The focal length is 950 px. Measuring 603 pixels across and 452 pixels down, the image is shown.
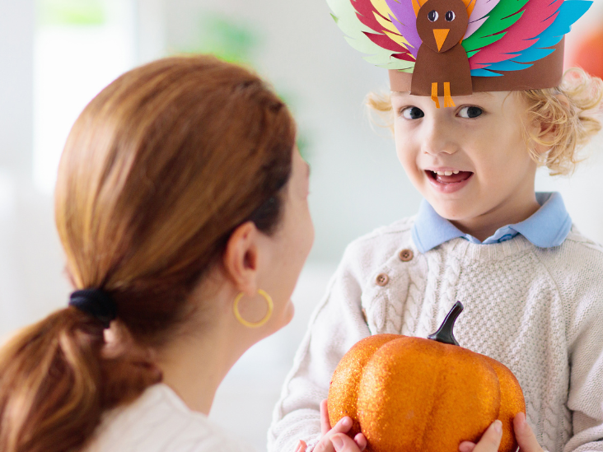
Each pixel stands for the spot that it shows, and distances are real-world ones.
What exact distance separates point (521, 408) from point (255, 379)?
2416 millimetres

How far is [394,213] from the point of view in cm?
473

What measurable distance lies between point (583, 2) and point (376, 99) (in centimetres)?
35

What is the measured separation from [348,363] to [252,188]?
0.23 m

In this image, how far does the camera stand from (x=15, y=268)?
3.59 meters

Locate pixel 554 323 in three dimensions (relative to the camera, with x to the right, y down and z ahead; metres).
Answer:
(0.30, 0.12, 1.12)

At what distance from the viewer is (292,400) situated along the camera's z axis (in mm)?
1264

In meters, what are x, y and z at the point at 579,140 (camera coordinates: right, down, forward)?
(0.37, -0.11, 1.25)

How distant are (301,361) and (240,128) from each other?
18.4 inches

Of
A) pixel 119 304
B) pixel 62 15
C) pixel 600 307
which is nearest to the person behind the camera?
pixel 119 304

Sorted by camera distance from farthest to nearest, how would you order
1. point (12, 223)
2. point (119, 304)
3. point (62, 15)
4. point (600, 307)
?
point (62, 15), point (12, 223), point (600, 307), point (119, 304)

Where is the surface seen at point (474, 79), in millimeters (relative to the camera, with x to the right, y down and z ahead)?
(207, -175, 1128)

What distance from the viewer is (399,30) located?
1134 mm

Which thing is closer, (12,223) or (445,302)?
(445,302)

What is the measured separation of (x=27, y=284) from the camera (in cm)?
362

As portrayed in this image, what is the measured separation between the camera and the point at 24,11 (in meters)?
4.16

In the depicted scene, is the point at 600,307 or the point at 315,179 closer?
the point at 600,307

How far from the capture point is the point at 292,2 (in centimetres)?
490

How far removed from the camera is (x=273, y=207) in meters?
0.98

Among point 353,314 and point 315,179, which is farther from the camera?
point 315,179

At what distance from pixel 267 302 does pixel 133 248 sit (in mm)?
189

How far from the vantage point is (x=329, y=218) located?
4946 mm

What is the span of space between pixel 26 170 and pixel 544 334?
11.4 feet
